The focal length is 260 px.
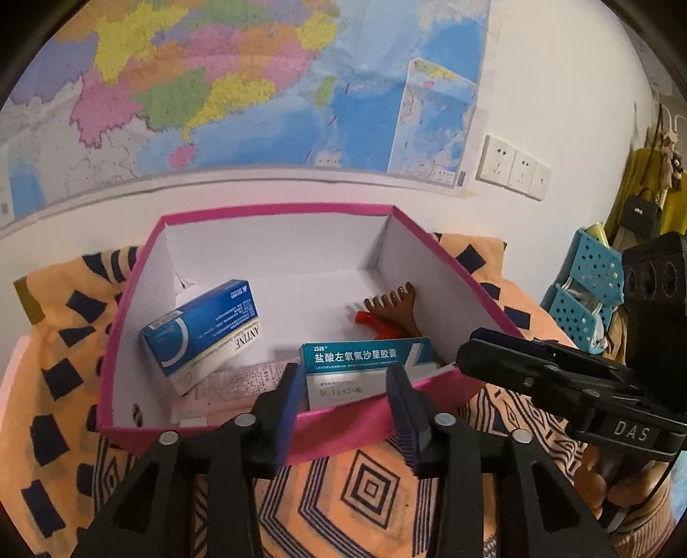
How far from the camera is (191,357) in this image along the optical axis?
18.6 cm

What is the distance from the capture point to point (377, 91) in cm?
25.8

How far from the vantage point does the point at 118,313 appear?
0.425 feet

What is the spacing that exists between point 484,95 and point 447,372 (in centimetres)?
43.4

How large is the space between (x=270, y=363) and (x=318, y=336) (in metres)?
0.077

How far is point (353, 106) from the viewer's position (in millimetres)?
265

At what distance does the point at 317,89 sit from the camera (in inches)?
9.43

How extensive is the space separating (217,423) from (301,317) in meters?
0.158

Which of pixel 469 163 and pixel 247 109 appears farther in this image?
pixel 469 163

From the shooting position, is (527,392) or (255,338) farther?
(255,338)

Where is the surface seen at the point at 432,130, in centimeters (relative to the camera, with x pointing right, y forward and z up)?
(12.8, 31.2, 25.2)

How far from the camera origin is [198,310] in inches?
7.48

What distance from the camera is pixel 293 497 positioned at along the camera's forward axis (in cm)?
15.7

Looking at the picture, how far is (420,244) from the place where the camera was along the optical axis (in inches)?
11.51

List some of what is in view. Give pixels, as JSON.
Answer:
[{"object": "pink box", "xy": [206, 423]}]

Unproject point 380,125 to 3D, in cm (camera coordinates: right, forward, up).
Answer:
(4.7, 29.2, 23.5)

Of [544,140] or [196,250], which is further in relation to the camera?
[544,140]

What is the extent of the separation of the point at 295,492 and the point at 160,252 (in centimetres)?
26.0
